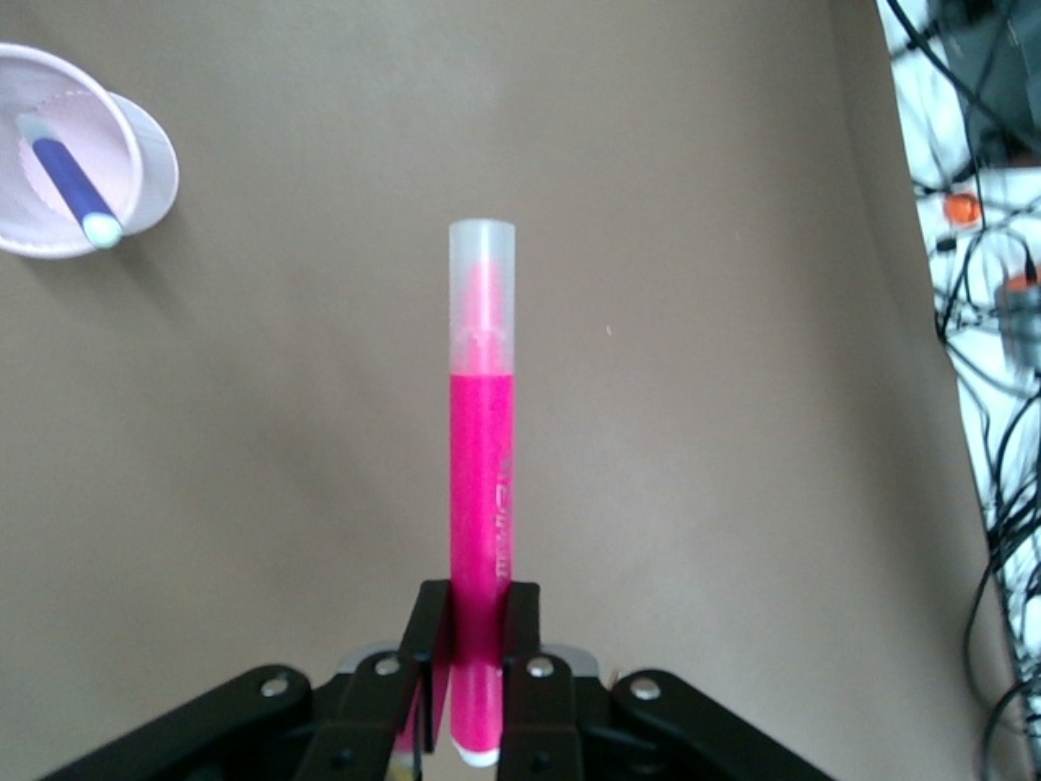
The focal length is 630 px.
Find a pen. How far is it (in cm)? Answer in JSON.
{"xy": [482, 472], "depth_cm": 13.8}
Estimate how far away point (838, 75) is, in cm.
49.3
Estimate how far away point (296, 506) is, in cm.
47.0
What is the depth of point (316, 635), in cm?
50.4
